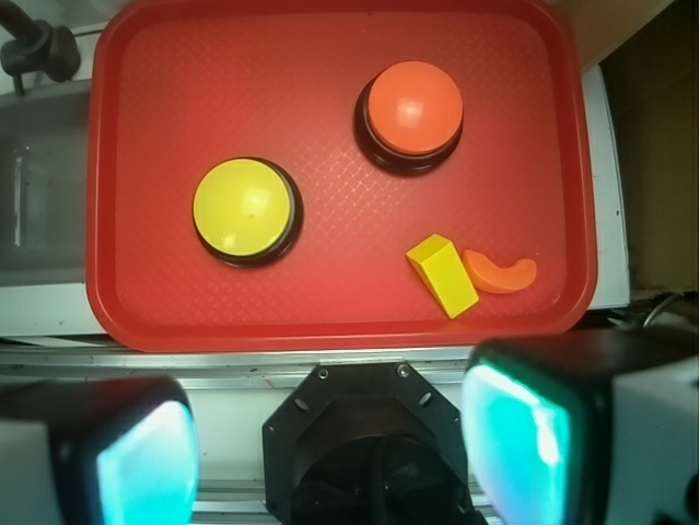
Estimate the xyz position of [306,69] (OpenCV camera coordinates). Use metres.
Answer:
(-0.022, -0.168, 0.299)

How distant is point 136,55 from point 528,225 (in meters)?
0.366

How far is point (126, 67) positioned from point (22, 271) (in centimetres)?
19.9

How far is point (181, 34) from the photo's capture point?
0.299m

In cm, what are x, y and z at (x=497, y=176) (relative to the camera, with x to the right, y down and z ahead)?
(13.7, -7.6, 29.6)

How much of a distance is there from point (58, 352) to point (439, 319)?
319 mm

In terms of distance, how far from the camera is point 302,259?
0.291 metres

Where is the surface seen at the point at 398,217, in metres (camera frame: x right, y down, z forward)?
(0.054, -0.041, 0.294)

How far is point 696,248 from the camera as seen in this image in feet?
0.808

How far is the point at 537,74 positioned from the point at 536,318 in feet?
0.694

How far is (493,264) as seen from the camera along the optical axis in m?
0.287

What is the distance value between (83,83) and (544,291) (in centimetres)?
43.6

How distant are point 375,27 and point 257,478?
0.391m

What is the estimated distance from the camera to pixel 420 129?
10.40 inches

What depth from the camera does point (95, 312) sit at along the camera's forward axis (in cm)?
27.4

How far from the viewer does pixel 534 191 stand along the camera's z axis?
296 mm

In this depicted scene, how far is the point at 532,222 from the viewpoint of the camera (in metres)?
0.295

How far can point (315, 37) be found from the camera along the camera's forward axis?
0.987 ft
